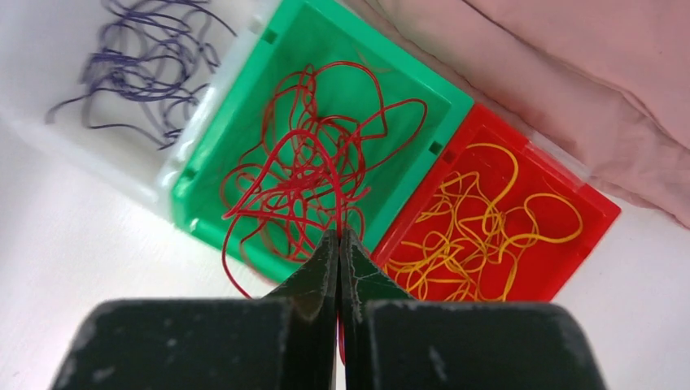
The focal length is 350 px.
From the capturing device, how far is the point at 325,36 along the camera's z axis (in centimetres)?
21.6

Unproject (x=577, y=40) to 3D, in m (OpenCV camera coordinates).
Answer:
(0.170, -0.114, 0.253)

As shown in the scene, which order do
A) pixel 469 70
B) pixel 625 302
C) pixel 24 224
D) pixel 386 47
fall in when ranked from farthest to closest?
pixel 625 302, pixel 24 224, pixel 469 70, pixel 386 47

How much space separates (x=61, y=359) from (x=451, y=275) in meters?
0.346

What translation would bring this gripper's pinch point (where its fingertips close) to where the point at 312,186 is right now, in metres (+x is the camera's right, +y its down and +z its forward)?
(-0.022, -0.024, 0.120)

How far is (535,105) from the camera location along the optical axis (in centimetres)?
26.0

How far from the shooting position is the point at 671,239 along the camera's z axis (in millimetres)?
309

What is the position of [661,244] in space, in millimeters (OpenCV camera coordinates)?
(283, 43, 310)

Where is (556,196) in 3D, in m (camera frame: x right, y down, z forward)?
(0.140, 0.000, 0.229)

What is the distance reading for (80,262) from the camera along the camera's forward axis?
0.288 metres

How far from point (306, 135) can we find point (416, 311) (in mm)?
242

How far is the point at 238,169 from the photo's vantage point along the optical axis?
10.58 inches

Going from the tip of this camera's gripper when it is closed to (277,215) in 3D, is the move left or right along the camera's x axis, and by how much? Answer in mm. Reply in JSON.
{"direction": "left", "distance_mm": 49}

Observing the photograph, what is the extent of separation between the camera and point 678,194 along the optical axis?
283mm

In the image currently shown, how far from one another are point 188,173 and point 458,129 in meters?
0.159

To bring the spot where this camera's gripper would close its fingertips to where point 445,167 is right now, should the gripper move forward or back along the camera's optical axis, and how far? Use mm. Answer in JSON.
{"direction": "forward", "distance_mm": 60}

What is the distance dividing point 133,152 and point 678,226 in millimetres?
461

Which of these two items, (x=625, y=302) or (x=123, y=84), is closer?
(x=123, y=84)

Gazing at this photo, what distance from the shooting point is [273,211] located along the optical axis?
0.274 meters

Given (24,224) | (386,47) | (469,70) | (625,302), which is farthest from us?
(625,302)

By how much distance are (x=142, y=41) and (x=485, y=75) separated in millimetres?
248

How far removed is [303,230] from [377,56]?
5.37 inches

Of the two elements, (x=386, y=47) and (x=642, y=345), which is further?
(x=642, y=345)

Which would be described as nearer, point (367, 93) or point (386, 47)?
point (386, 47)

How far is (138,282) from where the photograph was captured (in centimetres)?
29.4

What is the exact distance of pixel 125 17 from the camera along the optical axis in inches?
9.70

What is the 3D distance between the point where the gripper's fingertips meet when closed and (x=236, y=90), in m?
0.105
